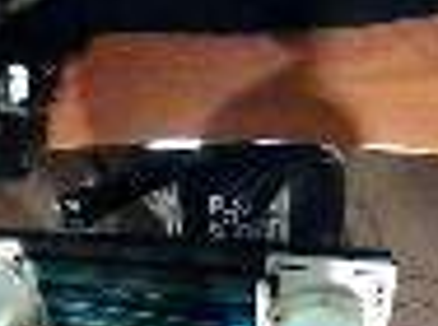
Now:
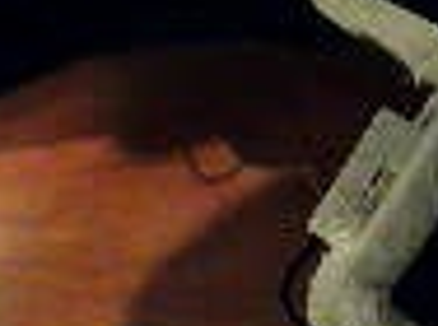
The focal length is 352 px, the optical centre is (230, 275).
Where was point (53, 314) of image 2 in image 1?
[154, 67]
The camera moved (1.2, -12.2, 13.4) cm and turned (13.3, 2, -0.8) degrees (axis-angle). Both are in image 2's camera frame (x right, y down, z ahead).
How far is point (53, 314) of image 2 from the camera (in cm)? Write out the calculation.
In image 1: (154, 67)
Lens distortion: too large to triangulate
Depth by eye: about 15.0 cm
